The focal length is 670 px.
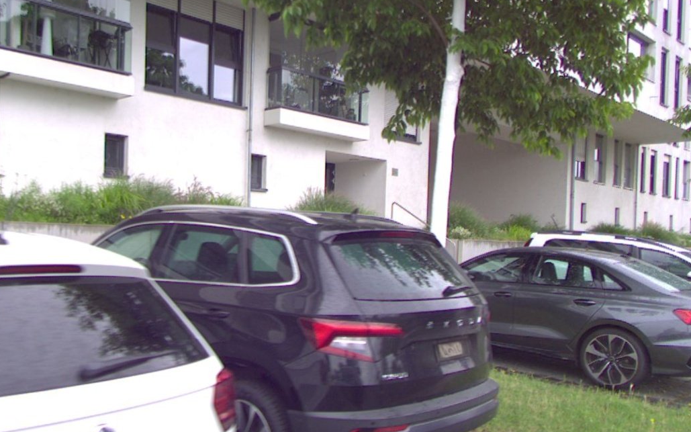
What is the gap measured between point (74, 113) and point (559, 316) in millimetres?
9270

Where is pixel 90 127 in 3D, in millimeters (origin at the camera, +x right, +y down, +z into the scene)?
(-5026, -1703, 12613)

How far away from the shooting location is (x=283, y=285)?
3.65m

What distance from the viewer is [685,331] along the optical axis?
737cm

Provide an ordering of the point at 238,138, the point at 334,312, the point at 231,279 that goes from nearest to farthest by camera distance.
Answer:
the point at 334,312 < the point at 231,279 < the point at 238,138

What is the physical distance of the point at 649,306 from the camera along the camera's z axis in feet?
24.8

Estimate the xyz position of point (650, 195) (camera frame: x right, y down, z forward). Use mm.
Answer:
(15785, -959, 39124)

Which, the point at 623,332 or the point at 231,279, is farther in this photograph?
the point at 623,332

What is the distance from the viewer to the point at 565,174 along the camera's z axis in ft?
103

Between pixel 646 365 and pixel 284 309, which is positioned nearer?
pixel 284 309

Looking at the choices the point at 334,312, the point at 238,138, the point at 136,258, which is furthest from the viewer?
the point at 238,138

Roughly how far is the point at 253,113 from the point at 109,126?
404cm

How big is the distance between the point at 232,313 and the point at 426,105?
544cm

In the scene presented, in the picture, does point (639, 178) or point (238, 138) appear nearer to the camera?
point (238, 138)

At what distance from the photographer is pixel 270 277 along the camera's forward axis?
3.69 m

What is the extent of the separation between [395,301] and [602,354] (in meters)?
5.12

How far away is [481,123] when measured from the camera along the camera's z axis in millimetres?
8403

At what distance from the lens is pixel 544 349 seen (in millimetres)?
8199

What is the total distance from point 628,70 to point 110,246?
6.20m

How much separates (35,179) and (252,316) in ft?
27.9

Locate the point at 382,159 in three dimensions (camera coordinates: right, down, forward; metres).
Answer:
(0.99, -1.59, 20.36)

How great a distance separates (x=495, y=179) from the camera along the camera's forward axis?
1319 inches

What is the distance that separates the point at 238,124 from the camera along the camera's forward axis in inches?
618
